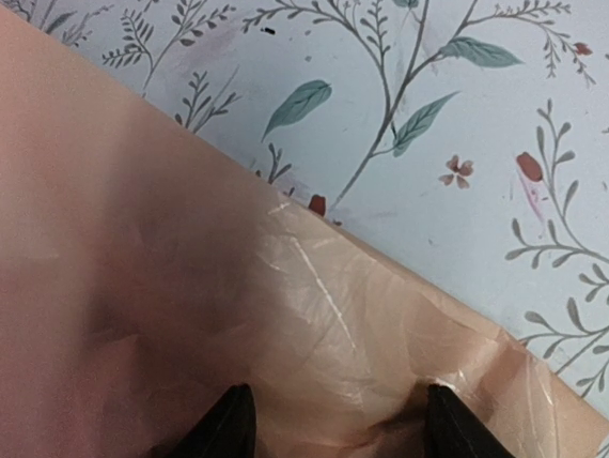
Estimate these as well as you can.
Tool tip up/down in camera frame to the peach paper near (165, 280) ... up
the peach paper near (165, 280) offset from gripper (L/R) ... left: 4.8 centimeters
TCP to the peach paper near (165, 280) along tool axis ... 1.3 centimeters
